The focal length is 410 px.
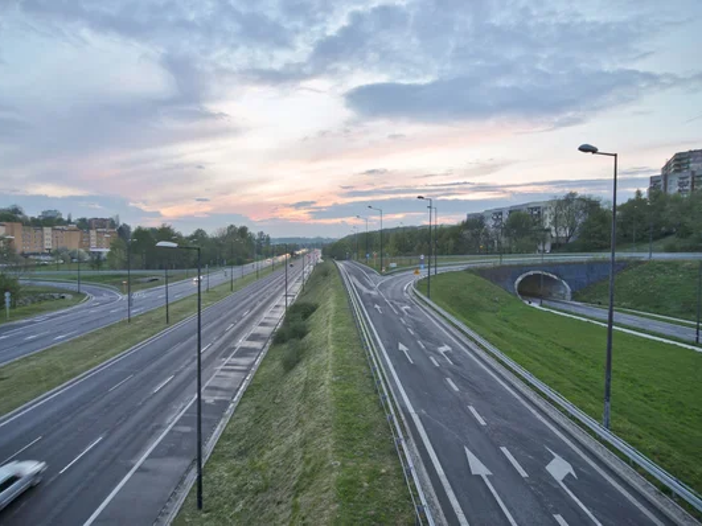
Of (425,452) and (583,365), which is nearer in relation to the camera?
(425,452)

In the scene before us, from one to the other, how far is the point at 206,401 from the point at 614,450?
837 inches

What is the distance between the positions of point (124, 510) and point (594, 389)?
26269mm

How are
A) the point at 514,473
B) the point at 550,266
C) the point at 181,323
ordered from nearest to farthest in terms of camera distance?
the point at 514,473 < the point at 181,323 < the point at 550,266

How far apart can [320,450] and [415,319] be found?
22.2 meters

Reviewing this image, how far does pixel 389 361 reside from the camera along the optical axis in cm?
2438

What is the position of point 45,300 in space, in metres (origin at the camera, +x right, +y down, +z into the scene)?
(-51.07, 6.38, 66.23)

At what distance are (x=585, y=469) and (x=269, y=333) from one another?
32831mm

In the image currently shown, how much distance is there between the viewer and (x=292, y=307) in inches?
1825

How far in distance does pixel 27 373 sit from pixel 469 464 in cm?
3078

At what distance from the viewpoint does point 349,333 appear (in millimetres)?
30585

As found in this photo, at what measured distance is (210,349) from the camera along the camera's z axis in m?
35.4

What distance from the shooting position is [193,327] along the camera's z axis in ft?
141

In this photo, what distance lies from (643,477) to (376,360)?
13.7 metres

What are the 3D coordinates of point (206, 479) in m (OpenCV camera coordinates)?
(-6.18, 9.27, 17.19)

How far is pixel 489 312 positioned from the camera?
167 feet

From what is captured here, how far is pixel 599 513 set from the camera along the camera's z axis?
446 inches

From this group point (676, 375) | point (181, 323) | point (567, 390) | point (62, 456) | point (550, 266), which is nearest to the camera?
point (62, 456)

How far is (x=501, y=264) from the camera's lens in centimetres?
7368

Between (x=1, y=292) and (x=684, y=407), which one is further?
(x=1, y=292)

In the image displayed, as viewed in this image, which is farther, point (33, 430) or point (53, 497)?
point (33, 430)

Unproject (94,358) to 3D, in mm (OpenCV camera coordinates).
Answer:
(-20564, 7717, 31876)

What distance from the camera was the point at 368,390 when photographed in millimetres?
20017
